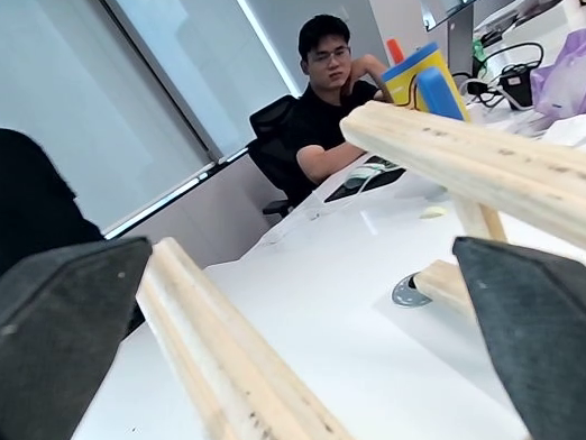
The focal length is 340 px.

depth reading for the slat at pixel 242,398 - 8.4 cm
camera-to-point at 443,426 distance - 21.4 cm
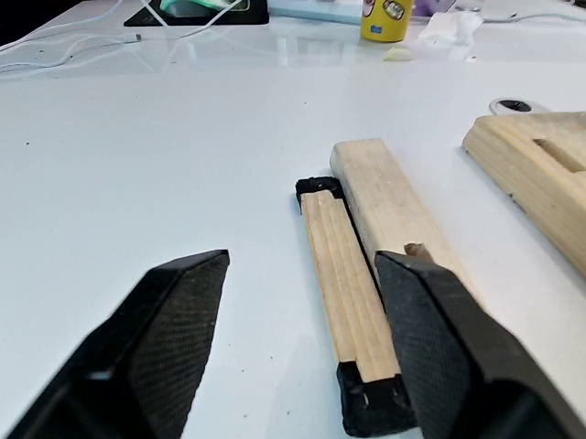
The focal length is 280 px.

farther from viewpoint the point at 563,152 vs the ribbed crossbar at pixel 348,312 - The point at 563,152
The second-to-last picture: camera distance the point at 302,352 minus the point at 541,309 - 31.2 cm
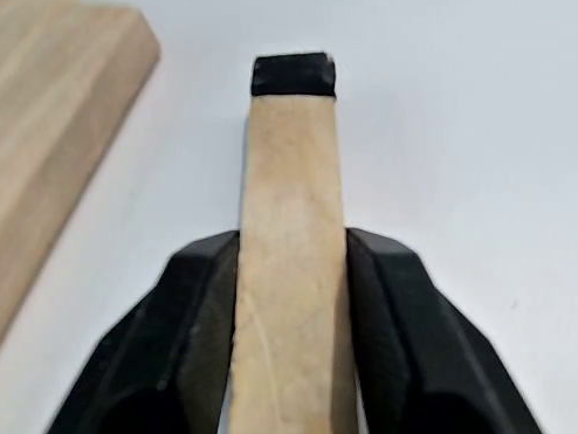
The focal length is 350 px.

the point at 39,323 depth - 10.0 cm
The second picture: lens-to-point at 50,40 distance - 38.8 cm
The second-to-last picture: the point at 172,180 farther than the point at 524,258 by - 4.0 cm
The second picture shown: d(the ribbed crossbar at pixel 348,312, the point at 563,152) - 17.6 cm
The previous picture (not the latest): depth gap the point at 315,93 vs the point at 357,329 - 17.0 cm
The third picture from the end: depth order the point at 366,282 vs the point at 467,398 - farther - The point at 366,282
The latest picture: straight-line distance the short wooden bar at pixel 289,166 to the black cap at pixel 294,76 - 3.5 cm
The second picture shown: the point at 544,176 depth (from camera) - 15.6 cm
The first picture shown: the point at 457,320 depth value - 28.7 cm
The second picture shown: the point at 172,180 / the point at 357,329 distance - 15.2 cm
